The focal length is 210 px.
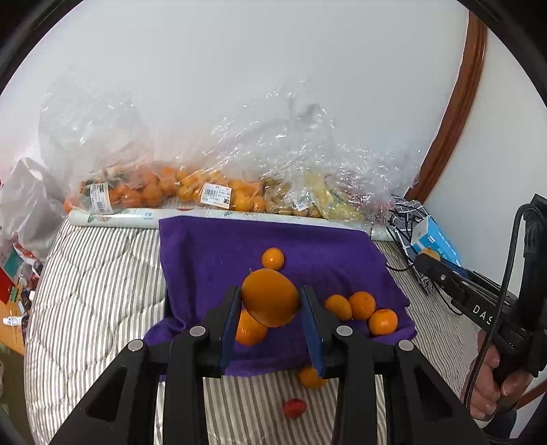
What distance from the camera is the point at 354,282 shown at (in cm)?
32.2

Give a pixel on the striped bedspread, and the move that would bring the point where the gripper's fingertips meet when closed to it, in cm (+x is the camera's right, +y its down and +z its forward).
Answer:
(92, 274), offset (-25.7, 1.8, 9.1)

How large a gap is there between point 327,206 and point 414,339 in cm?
29.6

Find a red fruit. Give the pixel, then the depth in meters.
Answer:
(295, 407), 0.166 meters

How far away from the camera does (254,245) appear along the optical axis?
1.059 feet

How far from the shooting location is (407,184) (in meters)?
0.598

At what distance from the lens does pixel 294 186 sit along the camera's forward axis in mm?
382

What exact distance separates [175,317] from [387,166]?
0.438 meters

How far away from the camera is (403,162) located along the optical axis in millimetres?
526

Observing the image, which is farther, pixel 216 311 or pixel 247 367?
pixel 247 367

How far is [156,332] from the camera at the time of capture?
17.1cm

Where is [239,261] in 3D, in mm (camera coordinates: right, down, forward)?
(-44, 35, 302)

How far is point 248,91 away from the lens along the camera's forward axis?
12.70 inches

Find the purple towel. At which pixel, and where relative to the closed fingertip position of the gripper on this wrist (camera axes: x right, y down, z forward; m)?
(212, 253), offset (-0.083, -0.013, 0.165)

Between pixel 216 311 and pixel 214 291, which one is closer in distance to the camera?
pixel 216 311

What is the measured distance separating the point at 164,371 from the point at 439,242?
50.6 centimetres

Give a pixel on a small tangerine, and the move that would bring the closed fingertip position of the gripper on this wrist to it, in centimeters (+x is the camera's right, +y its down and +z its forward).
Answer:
(272, 258), offset (0.5, -0.6, 15.9)

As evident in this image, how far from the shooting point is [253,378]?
0.652 ft

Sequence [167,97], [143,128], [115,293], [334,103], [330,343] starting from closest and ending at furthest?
[330,343] → [115,293] → [143,128] → [167,97] → [334,103]

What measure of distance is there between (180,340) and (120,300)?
0.727ft

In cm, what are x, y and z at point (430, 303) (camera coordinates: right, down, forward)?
(34.3, 13.9, 33.4)
